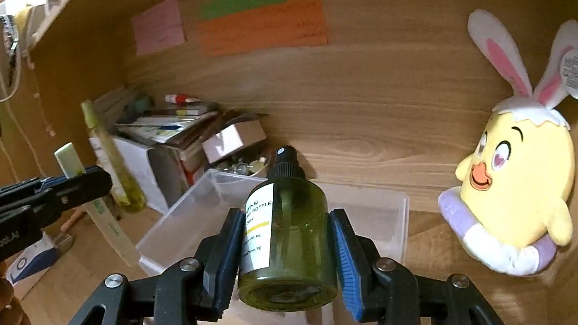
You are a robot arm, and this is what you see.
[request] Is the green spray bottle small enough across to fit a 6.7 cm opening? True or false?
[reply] true
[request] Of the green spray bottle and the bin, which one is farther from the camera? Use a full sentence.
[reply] Between the bin and the green spray bottle, the greater distance from the camera belongs to the bin.
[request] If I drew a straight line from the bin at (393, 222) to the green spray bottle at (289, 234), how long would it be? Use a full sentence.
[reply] A string stretched from the bin to the green spray bottle would measure 21.7 cm.
